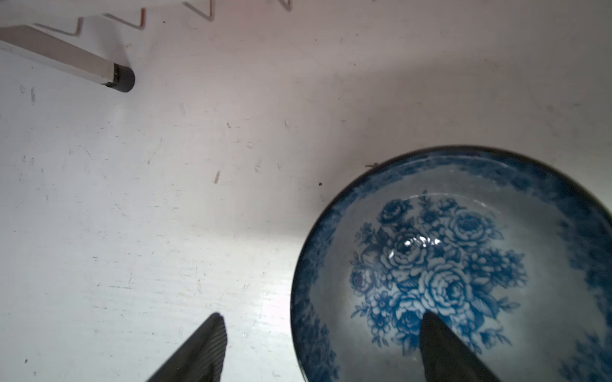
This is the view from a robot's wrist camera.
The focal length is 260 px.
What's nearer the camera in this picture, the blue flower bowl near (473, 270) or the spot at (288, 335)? blue flower bowl near (473, 270)
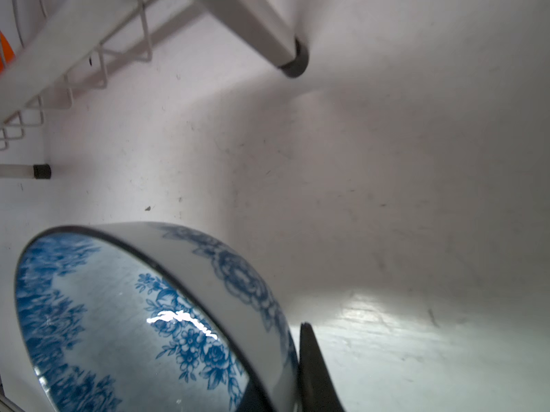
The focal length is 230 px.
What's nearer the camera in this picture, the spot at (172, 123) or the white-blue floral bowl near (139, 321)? white-blue floral bowl near (139, 321)
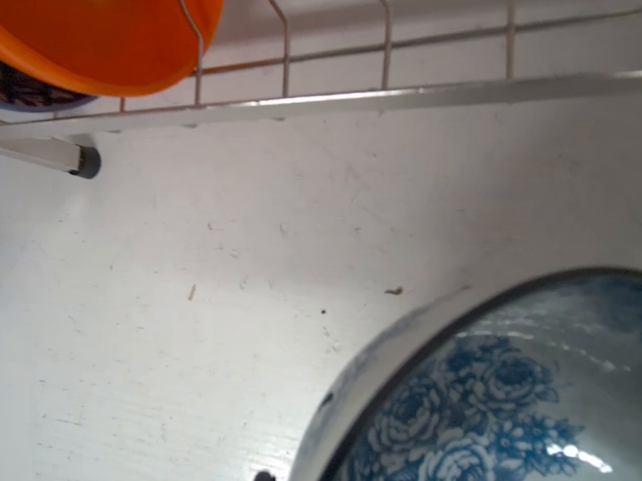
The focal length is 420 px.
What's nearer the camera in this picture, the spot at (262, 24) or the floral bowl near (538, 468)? floral bowl near (538, 468)
